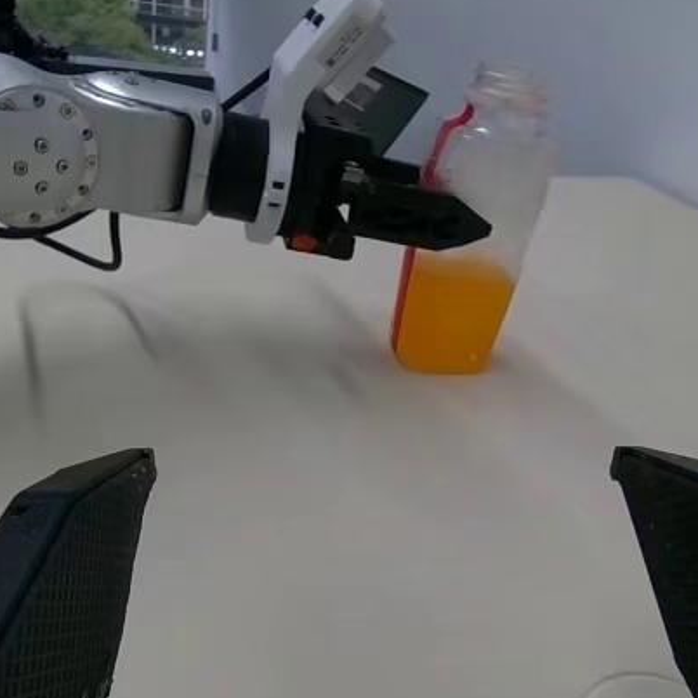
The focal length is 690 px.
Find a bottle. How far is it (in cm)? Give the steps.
Position in the image: (492, 157)
Endpoints: (422, 372), (523, 70)
Size in the image = sqrt((523 - 422)^2 + (372 - 70)^2) = 318 px
Actual size: about 16.1 cm
Depth = focal length * actual size / size in the image = 690 * 16.1 / 318 = 34.9 cm
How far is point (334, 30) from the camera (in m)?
0.289
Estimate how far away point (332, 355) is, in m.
0.397
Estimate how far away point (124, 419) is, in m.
0.322
